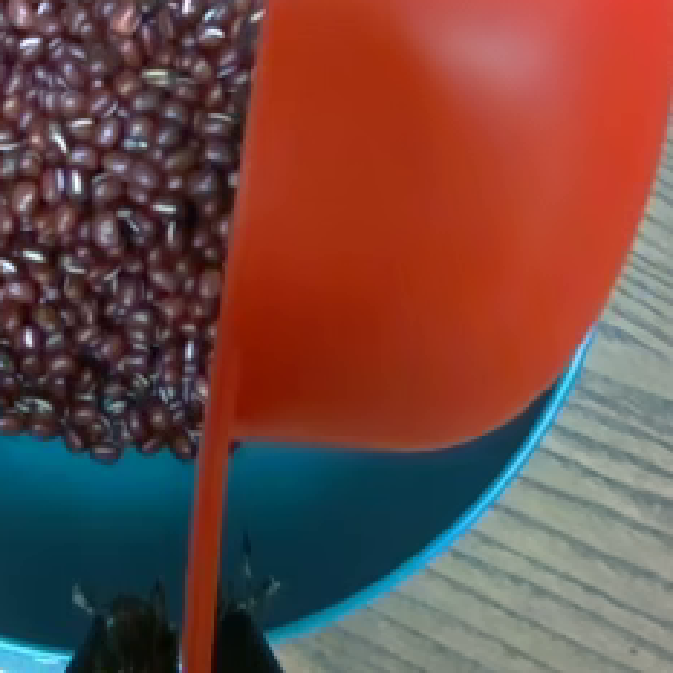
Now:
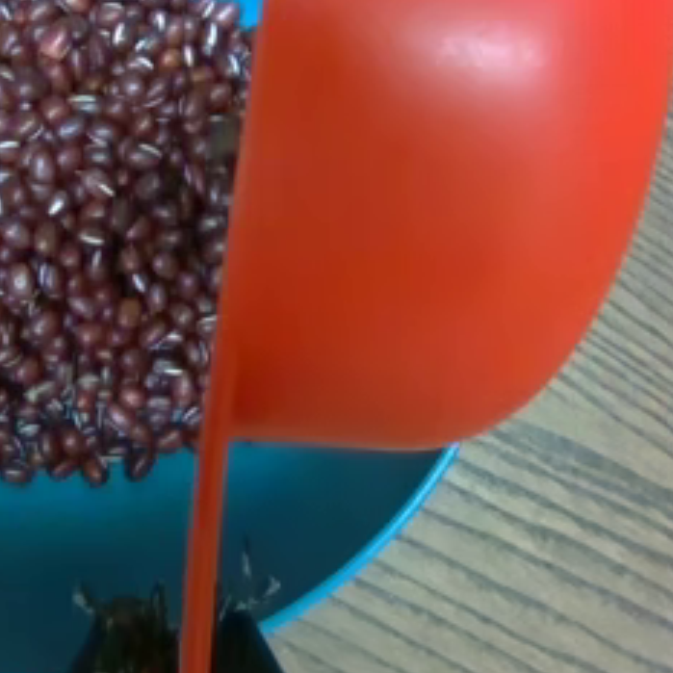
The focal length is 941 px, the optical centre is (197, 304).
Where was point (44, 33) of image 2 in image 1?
[113, 9]
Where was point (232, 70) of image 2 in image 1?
hidden
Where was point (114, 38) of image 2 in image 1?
[182, 10]
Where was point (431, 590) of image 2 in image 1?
[532, 560]
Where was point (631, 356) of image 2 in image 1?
out of view
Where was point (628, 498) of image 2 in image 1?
out of view
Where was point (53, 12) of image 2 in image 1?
out of view
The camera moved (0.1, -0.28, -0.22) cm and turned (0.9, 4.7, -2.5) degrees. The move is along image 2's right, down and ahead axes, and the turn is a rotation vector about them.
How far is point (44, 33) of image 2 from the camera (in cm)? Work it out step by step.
In image 1: (113, 9)
Lens distortion: small
Without the rotation = (113, 9) rotated by (-0.9, -4.7, 2.5) degrees = (48, 17)
Parallax in y = 17 - 33 = -16 px
Pixels from centre = 17 - 304 = -287 px
Depth = (focal length · move down - pixels from centre · move ahead) / parallax = (941 · (-0.28) - (-287) · (-0.22)) / (-16) = (-263.48 - 63.14) / (-16) = -326.62 / (-16) = 20.4 cm
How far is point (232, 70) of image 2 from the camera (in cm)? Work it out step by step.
In image 1: hidden, so can't triangulate
Estimated depth ≈ 20.7 cm
